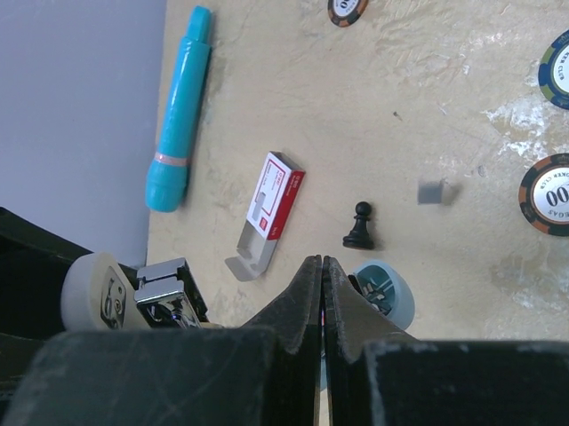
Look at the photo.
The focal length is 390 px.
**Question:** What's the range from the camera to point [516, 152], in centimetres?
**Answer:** 18.8 centimetres.

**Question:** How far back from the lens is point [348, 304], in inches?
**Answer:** 3.7 inches.

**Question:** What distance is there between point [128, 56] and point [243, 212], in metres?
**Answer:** 0.358 metres.

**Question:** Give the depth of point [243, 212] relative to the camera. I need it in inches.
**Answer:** 15.5 inches.

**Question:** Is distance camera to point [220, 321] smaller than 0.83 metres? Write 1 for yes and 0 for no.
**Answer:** 1

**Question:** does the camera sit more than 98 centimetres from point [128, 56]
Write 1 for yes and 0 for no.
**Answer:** 0

